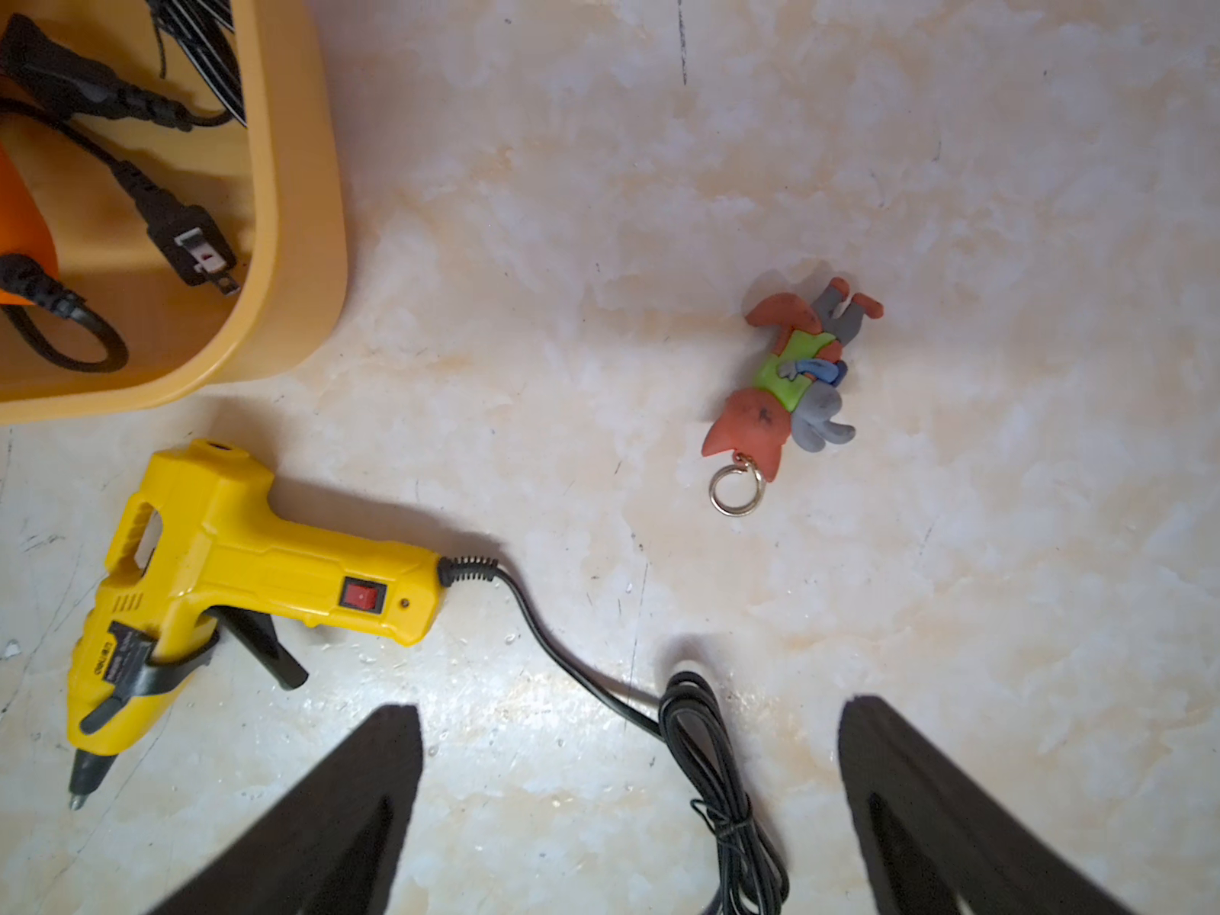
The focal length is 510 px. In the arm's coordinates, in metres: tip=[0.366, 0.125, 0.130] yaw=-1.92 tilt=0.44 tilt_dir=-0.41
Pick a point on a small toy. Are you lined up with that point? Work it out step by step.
Small toy: pixel (789, 402)
Going straight down, the gripper lands at: (616, 571)
Error right in the picture ≈ 0.064 m
Error up in the picture ≈ 0.066 m
Picture right, in the arm's axes = (cos(yaw), sin(yaw)) = (cos(-1.92), sin(-1.92)) = (-0.342, -0.940)
Picture up, in the arm's axes = (-sin(yaw), cos(yaw)) = (0.940, -0.342)
Move = error right × picture right + error up × picture up = 0.064 × (-0.342, -0.940) + 0.066 × (0.940, -0.342) = (0.040, -0.083) m
Goal = tip + move = (0.366, 0.125) + (0.040, -0.083) = (0.406, 0.042) m
Length of the move = √(0.040² + (-0.083)²) = 0.092 m
Lined up (within 0.02 m)? 0.092 ≥ 0.02, so no
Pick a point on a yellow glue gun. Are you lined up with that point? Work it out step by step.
Yellow glue gun: pixel (240, 566)
Going straight down, the gripper lands at: (616, 571)
Error right in the picture ≈ -0.137 m
Error up in the picture ≈ 0.009 m
Picture right, in the arm's axes = (cos(yaw), sin(yaw)) = (cos(-1.92), sin(-1.92)) = (-0.342, -0.940)
Picture up, in the arm's axes = (-sin(yaw), cos(yaw)) = (0.940, -0.342)
Move = error right × picture right + error up × picture up = -0.137 × (-0.342, -0.940) + 0.009 × (0.940, -0.342) = (0.055, 0.126) m
Goal = tip + move = (0.366, 0.125) + (0.055, 0.126) = (0.421, 0.251) m
Length of the move = √(0.055² + 0.126²) = 0.137 m
Lined up (within 0.02 m)? 0.137 ≥ 0.02, so no
